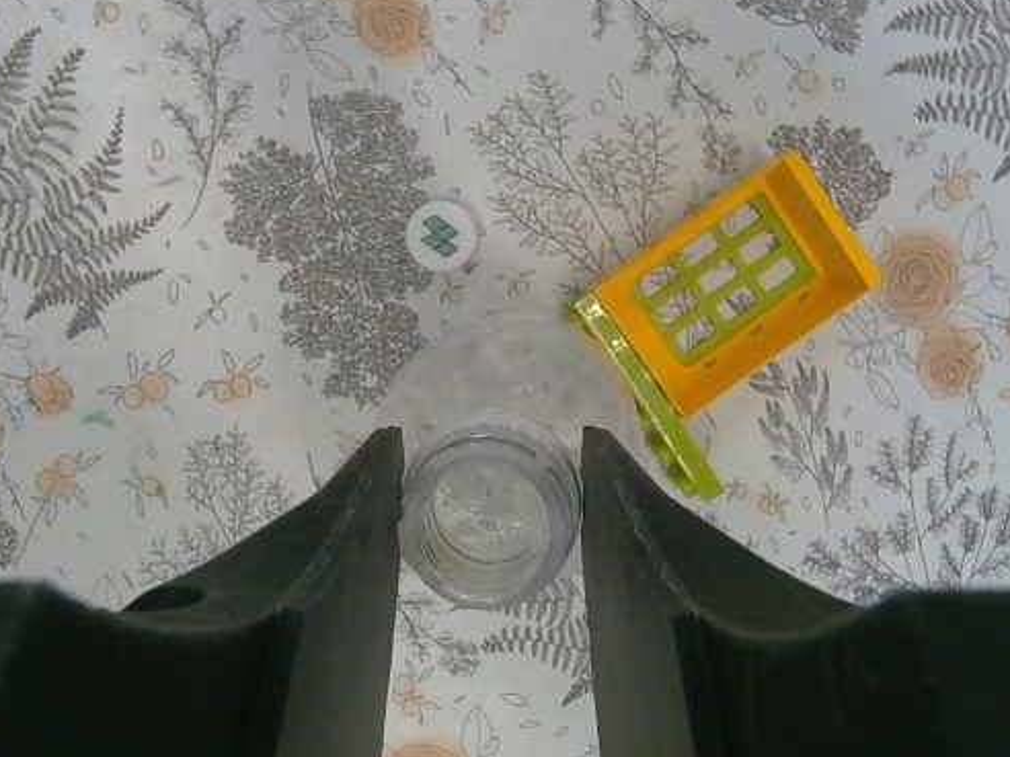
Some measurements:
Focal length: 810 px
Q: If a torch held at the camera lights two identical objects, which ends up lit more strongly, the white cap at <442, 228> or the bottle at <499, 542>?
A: the bottle
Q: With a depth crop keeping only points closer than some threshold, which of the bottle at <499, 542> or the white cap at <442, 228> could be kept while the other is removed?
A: the bottle
